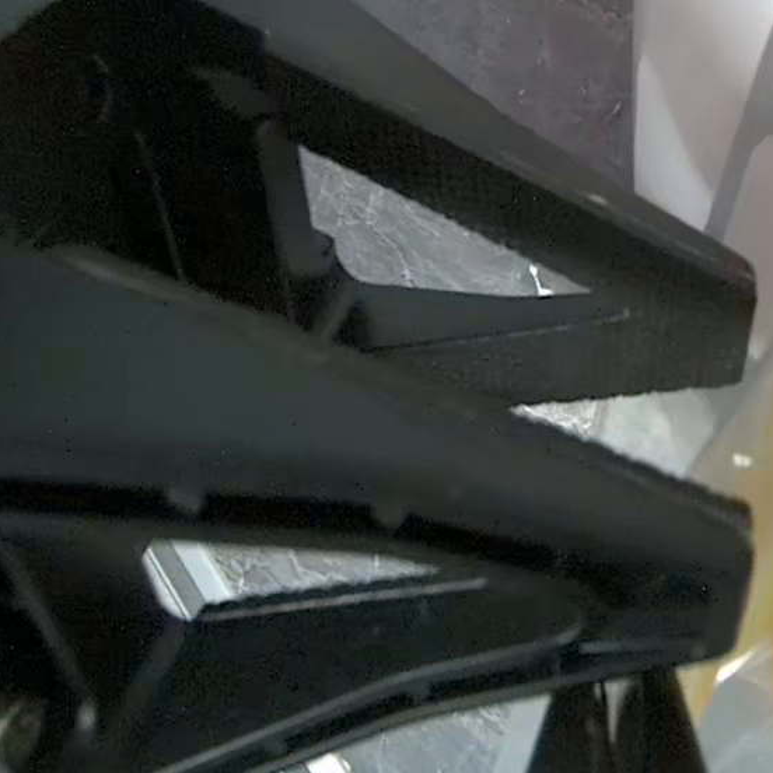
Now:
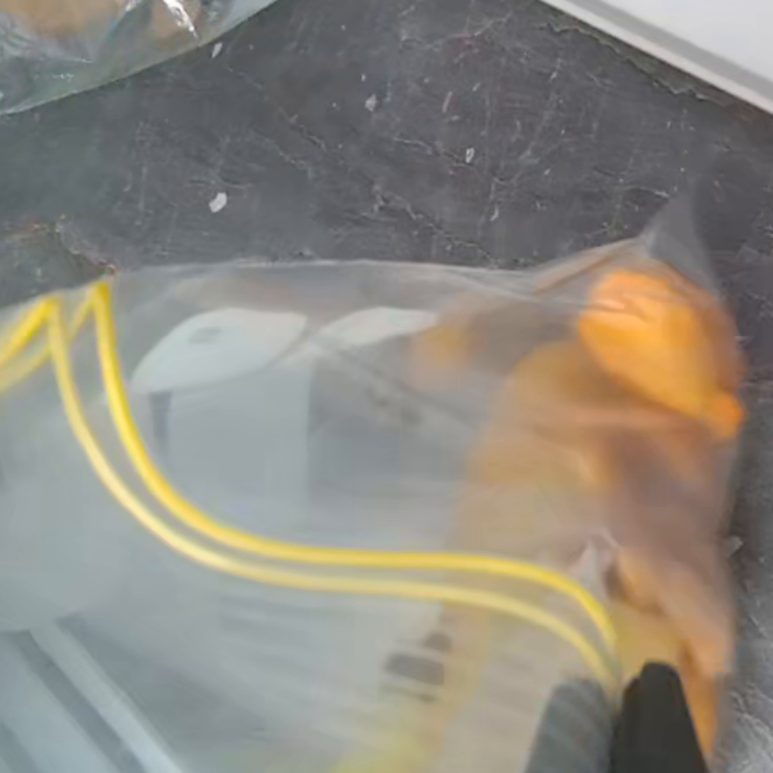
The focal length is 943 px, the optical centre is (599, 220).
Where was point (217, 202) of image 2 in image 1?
out of view
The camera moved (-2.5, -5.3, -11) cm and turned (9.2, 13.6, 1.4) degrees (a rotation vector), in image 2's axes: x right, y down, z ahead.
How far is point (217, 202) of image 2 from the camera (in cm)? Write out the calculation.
Match in image 1: out of view, so can't triangulate
Estimated depth ≈ 36.4 cm
